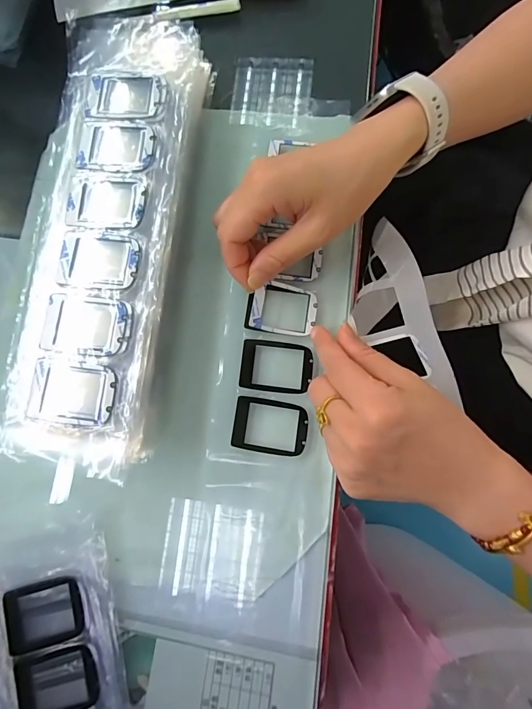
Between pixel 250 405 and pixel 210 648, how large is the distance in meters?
0.16

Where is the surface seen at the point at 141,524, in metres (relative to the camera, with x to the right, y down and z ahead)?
(-0.089, 0.116, 0.276)

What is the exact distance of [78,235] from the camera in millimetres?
233

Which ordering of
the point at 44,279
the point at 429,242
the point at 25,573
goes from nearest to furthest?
the point at 44,279
the point at 25,573
the point at 429,242

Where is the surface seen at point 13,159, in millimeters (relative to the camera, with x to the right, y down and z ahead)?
(-322, -250, 439)

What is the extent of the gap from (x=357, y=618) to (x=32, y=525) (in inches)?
14.54

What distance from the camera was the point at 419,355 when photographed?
28.0cm

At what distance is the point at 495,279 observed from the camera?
0.878ft

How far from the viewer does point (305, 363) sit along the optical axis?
0.28m

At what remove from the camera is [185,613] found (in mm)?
268

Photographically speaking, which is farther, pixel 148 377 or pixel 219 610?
pixel 219 610

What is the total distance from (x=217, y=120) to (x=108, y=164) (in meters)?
0.12

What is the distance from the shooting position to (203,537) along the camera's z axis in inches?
10.69

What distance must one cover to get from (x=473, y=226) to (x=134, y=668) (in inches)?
18.73

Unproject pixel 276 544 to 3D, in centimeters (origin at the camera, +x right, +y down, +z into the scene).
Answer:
(0.5, 12.5, 27.2)

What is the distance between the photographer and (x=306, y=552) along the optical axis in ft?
0.89

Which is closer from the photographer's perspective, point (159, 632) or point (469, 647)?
point (159, 632)

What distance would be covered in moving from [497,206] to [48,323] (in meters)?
0.43

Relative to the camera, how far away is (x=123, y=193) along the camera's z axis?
0.23 meters

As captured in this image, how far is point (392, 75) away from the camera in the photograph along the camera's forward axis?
0.73 m

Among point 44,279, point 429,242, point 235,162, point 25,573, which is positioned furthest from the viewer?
point 429,242

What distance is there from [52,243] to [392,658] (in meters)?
0.51

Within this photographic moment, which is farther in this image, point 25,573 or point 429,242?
point 429,242
